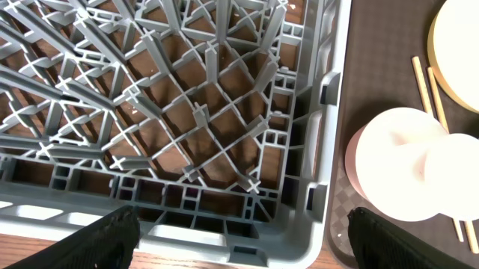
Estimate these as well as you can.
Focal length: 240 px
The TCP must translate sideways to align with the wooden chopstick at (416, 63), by 23.0 cm to the right.
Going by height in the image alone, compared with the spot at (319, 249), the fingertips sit higher.
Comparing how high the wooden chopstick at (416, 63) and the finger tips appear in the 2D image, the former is higher.
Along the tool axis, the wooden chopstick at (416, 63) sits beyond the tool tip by 25.5 cm.
